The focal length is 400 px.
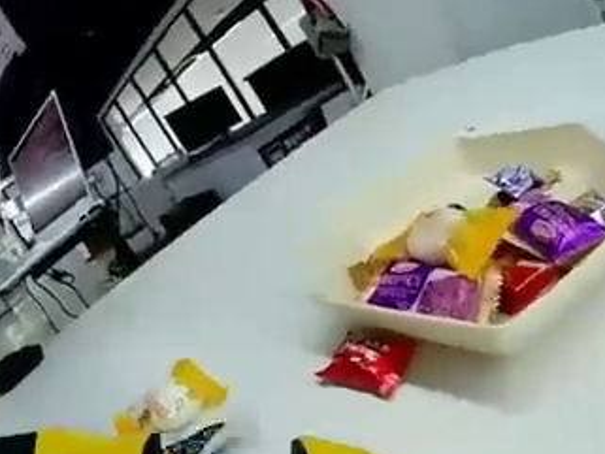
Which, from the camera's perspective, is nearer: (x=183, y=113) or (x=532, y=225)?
(x=532, y=225)

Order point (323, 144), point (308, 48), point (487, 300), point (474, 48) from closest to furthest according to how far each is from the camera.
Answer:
point (487, 300)
point (323, 144)
point (474, 48)
point (308, 48)

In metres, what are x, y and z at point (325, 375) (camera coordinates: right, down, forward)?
(0.014, 0.075, 0.193)

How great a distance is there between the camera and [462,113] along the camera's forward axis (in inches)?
20.03

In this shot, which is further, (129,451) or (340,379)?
(340,379)

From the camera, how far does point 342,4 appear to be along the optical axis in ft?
7.765

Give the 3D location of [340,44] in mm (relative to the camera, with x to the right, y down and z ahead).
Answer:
(295, -1210, 2458)

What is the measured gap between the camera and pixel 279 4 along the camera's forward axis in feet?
10.988

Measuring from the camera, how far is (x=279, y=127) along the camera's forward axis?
7.601 feet

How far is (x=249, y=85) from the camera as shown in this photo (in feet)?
12.772

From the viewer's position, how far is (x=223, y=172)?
2.466m

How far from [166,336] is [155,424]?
5.58 inches

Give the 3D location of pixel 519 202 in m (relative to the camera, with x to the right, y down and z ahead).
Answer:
(0.126, -0.016, 0.206)

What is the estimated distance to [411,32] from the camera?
228.4 cm

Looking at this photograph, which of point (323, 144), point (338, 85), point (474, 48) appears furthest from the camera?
point (338, 85)

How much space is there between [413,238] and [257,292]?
6.42 inches

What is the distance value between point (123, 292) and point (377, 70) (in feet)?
7.986

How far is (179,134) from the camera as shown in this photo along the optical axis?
2758mm

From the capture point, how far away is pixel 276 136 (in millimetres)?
2295

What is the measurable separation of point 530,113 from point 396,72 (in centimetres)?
230.1

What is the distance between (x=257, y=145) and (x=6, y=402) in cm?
198.7

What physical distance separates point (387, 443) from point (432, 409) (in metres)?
0.023

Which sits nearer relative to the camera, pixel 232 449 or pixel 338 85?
pixel 232 449
